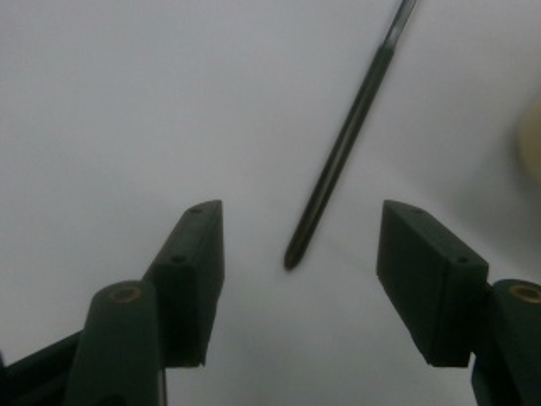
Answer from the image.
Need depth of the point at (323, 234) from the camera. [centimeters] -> 15.2
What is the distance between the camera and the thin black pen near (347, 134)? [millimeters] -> 156
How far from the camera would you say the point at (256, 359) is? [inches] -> 5.8
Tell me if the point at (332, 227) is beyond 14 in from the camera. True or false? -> false
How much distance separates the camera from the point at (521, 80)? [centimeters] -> 15.7
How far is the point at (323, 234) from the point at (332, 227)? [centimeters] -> 0.4
